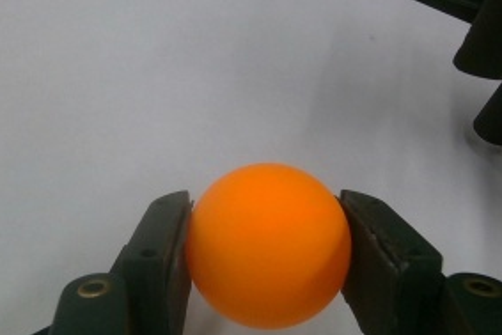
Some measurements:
Determine the physical width of the orange ball near (270, 240). A rough figure will do. Say it as you would aloud.
Answer: three centimetres
Checking: how far is the orange ball near (270, 240) from my camera right now? A rough figure will do. Say it as you would aloud.
Answer: seven centimetres
